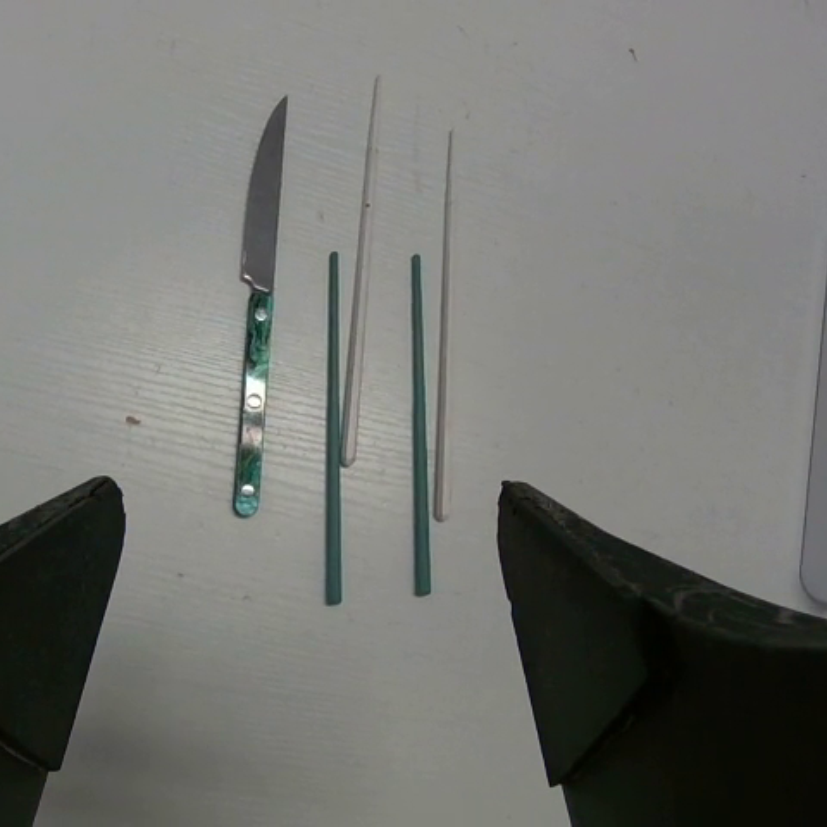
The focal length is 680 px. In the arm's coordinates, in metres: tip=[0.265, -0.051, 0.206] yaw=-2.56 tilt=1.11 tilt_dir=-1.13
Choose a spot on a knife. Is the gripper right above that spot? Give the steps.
Knife: at (255, 329)
Where the gripper would land: (215, 533)
Error right in the picture ≈ 0.016 m
Error up in the picture ≈ 0.104 m
Picture right, in the arm's axes = (cos(yaw), sin(yaw)) = (cos(-2.56), sin(-2.56)) = (-0.836, -0.549)
Picture up, in the arm's axes = (-sin(yaw), cos(yaw)) = (0.549, -0.836)
Move = error right · picture right + error up · picture up = 0.016 · (-0.836, -0.549) + 0.104 · (0.549, -0.836) = (0.044, -0.096) m
Goal = tip + move = (0.265, -0.051) + (0.044, -0.096) = (0.309, -0.147) m
Distance to move = √(0.044² + (-0.096)²) = 0.106 m
Lined up (within 0.02 m)? 0.106 ≥ 0.02, so no
